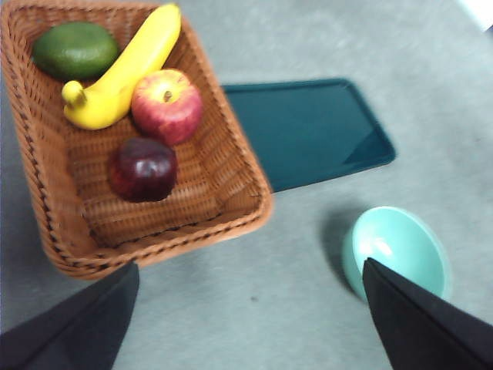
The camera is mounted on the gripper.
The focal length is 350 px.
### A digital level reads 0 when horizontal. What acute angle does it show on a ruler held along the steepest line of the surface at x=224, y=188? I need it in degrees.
65 degrees.

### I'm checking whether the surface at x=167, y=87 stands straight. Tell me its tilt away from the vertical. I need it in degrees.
77 degrees.

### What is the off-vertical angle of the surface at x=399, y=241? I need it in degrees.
10 degrees.

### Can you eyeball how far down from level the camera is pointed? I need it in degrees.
55 degrees.

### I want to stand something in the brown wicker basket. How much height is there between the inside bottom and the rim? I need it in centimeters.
5.2 cm.

